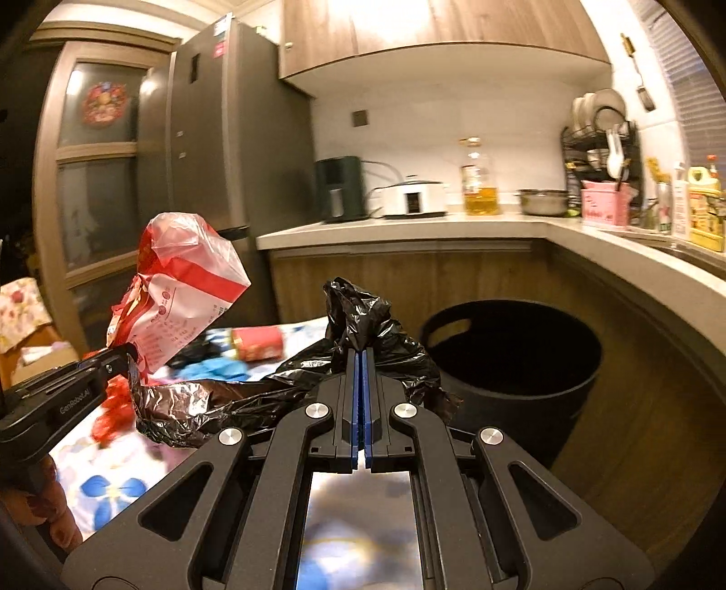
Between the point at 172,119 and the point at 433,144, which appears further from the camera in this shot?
the point at 433,144

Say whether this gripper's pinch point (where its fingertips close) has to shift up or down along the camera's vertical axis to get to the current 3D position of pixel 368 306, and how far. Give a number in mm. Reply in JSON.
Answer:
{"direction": "up", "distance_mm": 28}

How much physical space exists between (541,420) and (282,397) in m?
0.205

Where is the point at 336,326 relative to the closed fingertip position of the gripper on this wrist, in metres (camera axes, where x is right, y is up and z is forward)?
(-0.013, 0.018, 0.005)

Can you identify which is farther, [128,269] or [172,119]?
[128,269]

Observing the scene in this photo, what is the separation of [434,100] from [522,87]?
0.493 metres

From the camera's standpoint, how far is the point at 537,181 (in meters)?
1.079

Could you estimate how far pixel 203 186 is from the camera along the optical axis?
846 mm

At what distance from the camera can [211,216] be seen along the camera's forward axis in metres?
0.873

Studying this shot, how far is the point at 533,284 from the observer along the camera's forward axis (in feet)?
2.435

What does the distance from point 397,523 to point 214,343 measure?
15.35 inches

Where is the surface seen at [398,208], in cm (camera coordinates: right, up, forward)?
(15.0, 31.2, 103.6)

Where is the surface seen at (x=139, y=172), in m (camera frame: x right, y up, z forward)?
(-1.105, 0.587, 0.965)

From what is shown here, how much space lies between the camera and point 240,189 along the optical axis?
0.873 meters

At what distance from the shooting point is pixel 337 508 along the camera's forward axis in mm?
168

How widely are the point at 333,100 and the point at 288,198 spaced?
2.168 feet

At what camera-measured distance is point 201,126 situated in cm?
77.2

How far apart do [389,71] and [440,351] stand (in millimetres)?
1292

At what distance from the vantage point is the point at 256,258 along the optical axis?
974 millimetres

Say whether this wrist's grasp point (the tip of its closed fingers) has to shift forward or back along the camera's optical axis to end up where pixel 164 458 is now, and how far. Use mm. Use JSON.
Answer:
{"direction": "forward", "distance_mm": 66}

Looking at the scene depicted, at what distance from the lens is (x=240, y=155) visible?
848 millimetres

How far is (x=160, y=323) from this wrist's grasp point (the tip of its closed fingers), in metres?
0.127

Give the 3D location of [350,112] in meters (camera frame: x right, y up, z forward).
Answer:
(-0.048, 0.941, 1.257)

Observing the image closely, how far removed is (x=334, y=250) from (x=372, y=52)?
85.6 centimetres
